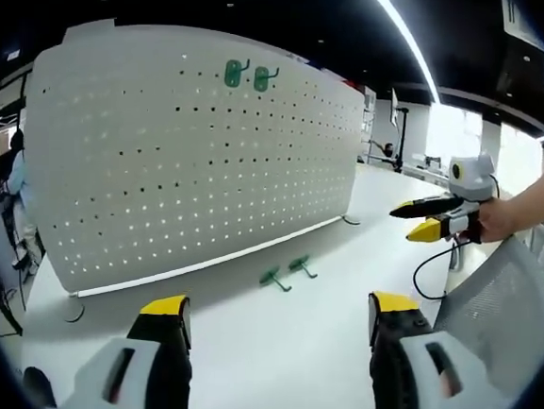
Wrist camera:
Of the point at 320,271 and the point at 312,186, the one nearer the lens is the point at 320,271.
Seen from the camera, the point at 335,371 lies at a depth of 16.1 centimeters.
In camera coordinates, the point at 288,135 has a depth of 34.8 centimeters.
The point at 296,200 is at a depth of 42.3 centimeters.
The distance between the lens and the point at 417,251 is 40.2 centimeters.
